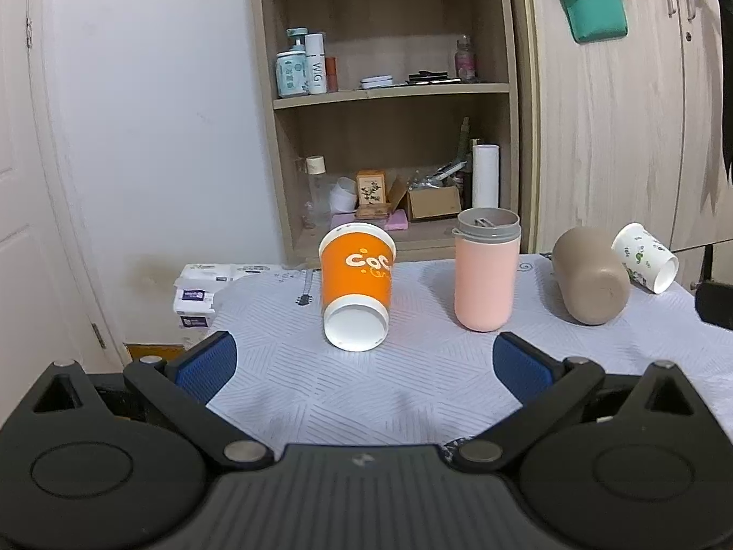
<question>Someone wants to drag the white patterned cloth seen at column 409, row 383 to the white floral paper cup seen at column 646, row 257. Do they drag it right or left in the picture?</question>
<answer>right</answer>
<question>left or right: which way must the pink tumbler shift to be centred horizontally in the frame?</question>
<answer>left</answer>
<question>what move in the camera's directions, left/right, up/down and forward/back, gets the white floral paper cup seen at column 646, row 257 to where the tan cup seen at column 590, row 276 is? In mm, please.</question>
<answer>left: 118 mm, down: 14 mm and back: 50 mm</answer>
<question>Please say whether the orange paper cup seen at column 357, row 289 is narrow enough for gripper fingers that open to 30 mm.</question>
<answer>no</answer>
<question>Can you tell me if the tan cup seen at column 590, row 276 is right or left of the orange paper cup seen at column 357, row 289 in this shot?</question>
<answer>right</answer>
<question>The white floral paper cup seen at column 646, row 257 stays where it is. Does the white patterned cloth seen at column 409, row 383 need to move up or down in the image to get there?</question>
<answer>up</answer>
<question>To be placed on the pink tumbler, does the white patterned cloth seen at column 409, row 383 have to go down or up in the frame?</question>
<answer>up</answer>
